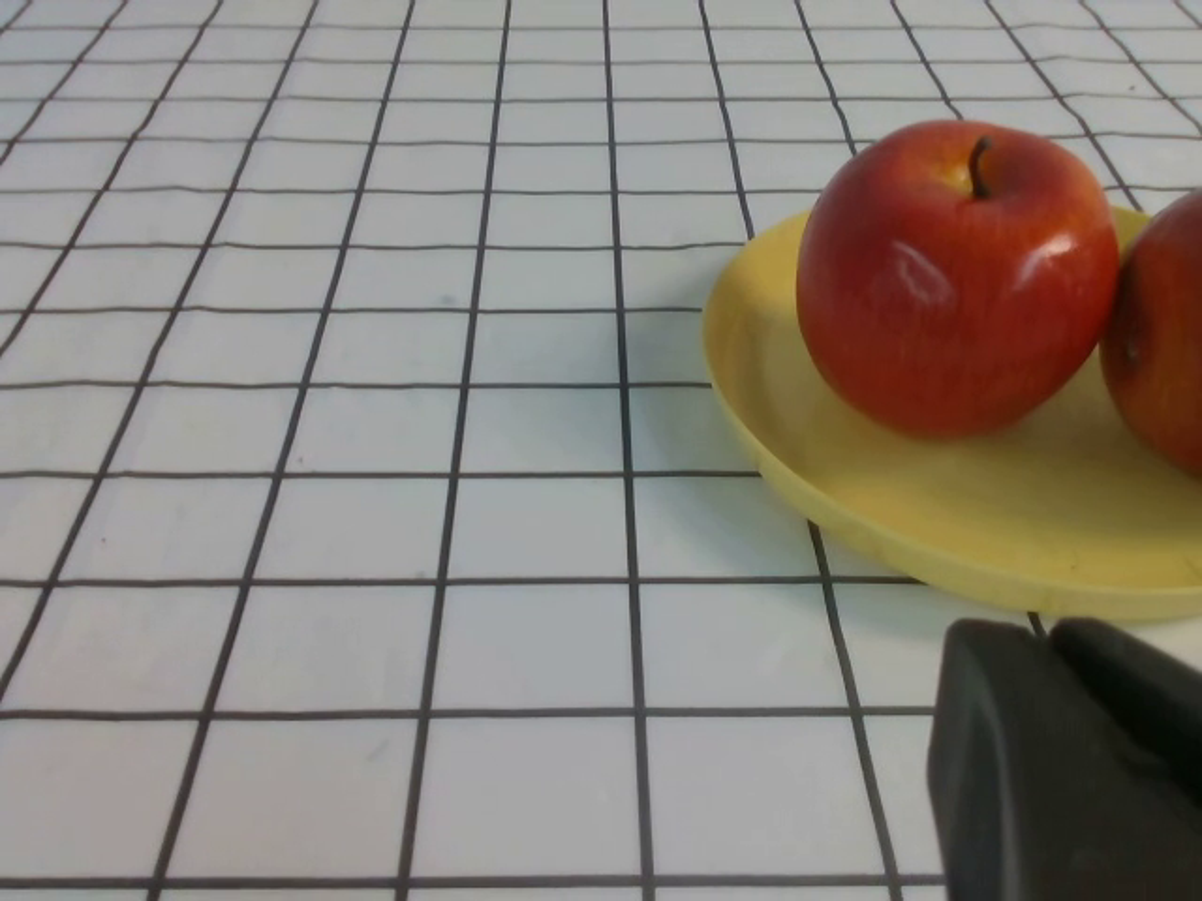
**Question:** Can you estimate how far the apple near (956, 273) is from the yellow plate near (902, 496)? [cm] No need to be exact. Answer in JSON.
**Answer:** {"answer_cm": 6}

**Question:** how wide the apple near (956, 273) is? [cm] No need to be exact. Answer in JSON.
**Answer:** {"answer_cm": 8}

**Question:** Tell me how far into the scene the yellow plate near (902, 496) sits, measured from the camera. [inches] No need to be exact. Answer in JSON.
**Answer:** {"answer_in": 12}

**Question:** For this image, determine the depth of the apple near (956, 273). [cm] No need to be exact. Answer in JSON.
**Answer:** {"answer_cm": 27}

